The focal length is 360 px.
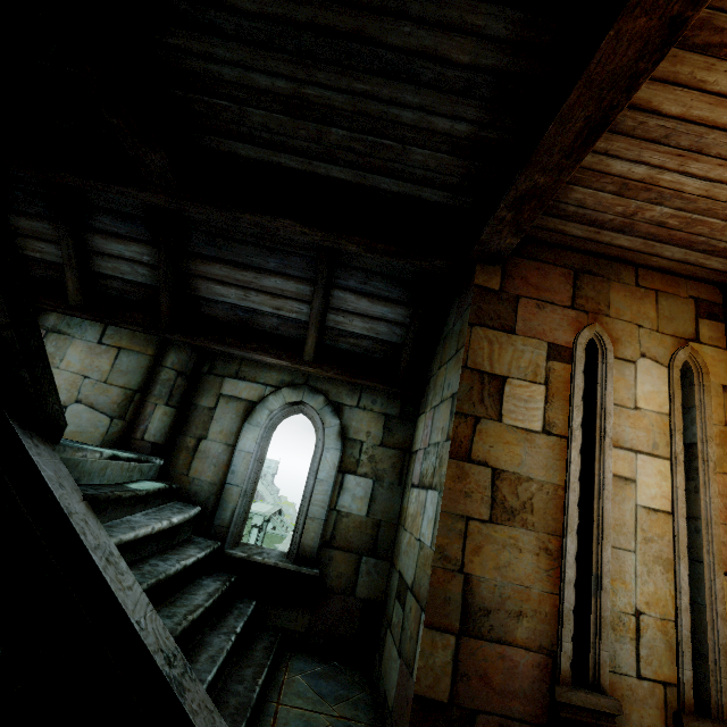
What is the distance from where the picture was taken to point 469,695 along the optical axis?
2.63 m

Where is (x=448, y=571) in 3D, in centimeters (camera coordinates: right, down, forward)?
(66, 163, 285)

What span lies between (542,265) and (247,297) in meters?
3.42

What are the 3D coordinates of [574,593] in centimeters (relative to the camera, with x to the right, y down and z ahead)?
(166, 182, 287)

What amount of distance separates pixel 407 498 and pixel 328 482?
1.01 meters

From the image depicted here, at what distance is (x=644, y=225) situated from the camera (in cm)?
328

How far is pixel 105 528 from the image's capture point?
113 inches

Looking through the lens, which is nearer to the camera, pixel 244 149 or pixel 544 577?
pixel 544 577

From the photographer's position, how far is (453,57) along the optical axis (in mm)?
2359

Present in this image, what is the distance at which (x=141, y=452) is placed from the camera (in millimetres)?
4406

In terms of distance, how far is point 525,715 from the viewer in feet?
8.60

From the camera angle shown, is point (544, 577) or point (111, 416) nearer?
point (544, 577)

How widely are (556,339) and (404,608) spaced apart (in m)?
2.89

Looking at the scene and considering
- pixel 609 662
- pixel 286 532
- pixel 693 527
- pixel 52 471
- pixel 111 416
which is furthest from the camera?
pixel 286 532

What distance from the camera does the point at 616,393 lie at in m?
3.38

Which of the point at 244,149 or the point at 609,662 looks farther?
the point at 244,149

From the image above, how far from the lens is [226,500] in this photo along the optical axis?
177 inches

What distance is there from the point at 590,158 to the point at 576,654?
3897 millimetres

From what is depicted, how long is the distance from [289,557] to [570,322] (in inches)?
164

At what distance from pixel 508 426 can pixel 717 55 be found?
8.79 feet

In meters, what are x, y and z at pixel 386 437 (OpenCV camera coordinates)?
(0.31, 1.00, 4.87)

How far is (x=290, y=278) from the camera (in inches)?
173

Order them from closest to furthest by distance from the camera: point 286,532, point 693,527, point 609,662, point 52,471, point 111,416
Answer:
point 52,471, point 609,662, point 693,527, point 111,416, point 286,532
